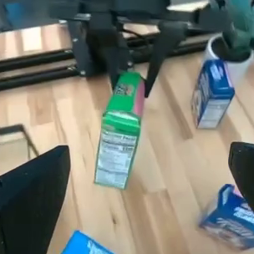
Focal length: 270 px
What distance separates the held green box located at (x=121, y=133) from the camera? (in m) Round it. Roughly 0.26 meters from the viewpoint.
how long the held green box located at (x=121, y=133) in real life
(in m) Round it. Roughly 0.14 meters at its longest.
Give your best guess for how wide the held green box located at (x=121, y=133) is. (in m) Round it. I'd put it at 0.04 meters.
